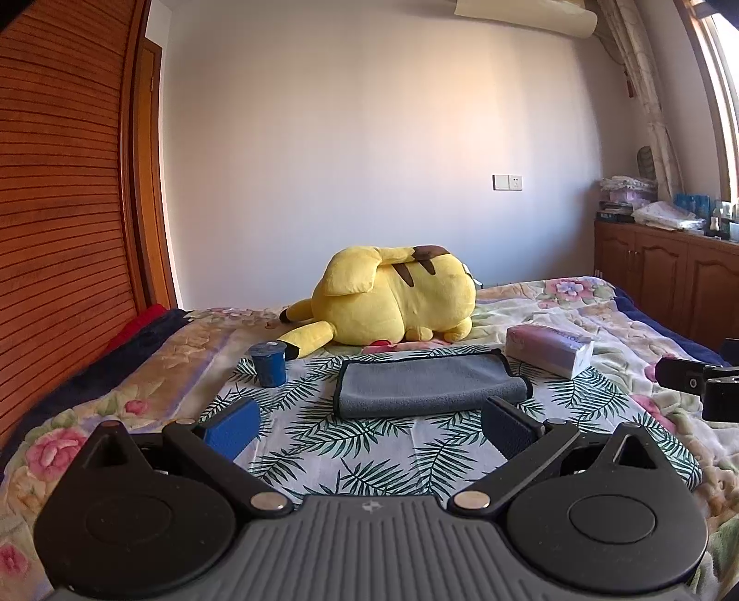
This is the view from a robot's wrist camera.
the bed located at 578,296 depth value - 0.94 m.
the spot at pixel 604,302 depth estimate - 0.88 m.
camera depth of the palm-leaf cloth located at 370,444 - 0.40 m.
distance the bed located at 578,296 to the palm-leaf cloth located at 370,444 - 0.86 m.
